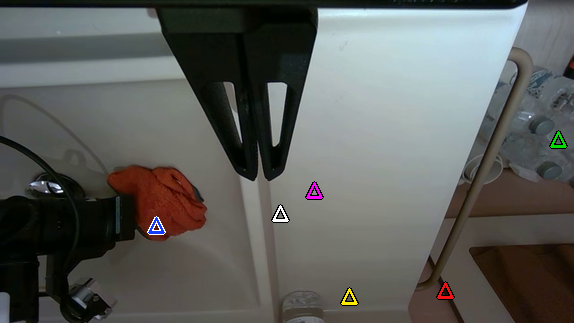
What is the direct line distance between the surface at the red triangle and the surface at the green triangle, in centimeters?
58.2 cm

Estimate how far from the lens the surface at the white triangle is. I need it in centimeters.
38.3 cm

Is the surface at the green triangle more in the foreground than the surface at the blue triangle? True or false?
False

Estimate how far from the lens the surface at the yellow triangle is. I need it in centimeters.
52.2 cm

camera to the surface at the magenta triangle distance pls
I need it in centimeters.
36.3 cm

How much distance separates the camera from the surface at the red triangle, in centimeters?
60.8 cm

